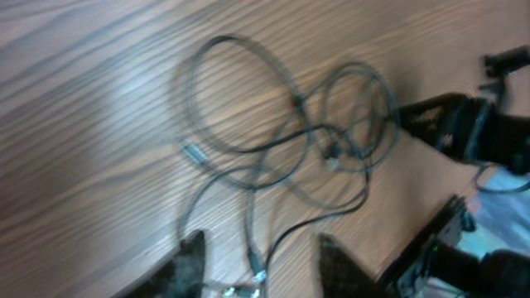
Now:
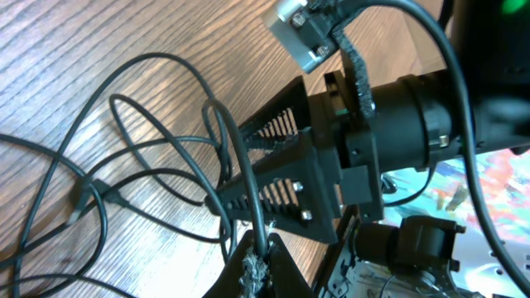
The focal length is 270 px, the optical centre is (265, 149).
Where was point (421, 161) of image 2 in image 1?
moved
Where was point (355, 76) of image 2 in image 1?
moved
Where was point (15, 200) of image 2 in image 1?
[248, 111]
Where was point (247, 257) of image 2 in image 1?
on the gripper
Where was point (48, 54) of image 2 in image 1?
[295, 20]
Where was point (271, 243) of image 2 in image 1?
on the gripper
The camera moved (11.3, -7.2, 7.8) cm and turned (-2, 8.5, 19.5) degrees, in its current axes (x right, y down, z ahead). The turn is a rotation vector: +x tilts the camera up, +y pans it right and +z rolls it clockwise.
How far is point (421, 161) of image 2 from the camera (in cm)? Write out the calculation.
Same point in image 1: it moved, so can't triangulate
Depth ≈ 16.2 cm
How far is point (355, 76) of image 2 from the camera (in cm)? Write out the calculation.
Same point in image 1: it moved, so can't triangulate
Depth ≈ 14.2 cm
